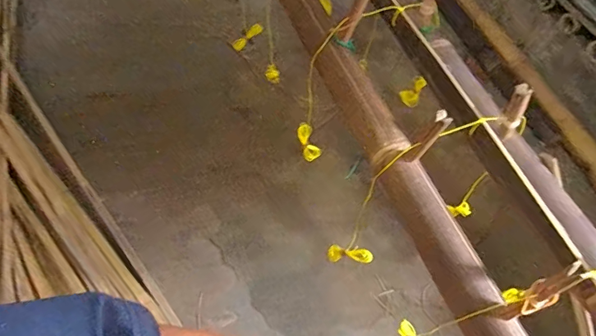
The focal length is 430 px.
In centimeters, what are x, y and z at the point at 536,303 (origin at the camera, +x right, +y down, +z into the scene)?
(20.3, 11.5, 36.3)

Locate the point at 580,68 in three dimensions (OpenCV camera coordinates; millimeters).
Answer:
(946, -332, 1435)

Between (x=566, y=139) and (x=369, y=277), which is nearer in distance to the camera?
(x=369, y=277)

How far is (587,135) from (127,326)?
1615 millimetres

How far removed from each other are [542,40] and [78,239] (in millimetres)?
1709

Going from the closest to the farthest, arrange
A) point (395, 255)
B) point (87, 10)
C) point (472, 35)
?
1. point (395, 255)
2. point (87, 10)
3. point (472, 35)

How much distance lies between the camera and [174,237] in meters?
1.36

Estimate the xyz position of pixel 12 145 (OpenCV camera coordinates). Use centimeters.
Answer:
(-87.7, -6.8, 131.1)

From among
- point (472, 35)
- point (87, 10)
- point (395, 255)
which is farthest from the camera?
point (472, 35)

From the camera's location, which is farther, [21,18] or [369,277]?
[21,18]

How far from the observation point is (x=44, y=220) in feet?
4.27

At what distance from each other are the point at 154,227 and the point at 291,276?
0.47 metres

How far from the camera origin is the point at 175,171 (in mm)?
1434

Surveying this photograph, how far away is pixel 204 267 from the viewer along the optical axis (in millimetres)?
1326

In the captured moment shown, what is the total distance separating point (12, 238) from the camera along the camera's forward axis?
1.24 metres

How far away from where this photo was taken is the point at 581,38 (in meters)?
1.42

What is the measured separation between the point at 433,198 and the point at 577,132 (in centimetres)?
133.8

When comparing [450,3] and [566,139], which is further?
[450,3]

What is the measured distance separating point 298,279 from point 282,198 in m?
0.26

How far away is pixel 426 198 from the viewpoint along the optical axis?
0.45m

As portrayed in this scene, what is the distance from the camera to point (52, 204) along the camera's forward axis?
1.32 metres

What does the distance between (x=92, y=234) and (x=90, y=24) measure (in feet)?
2.35

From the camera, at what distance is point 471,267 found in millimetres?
420
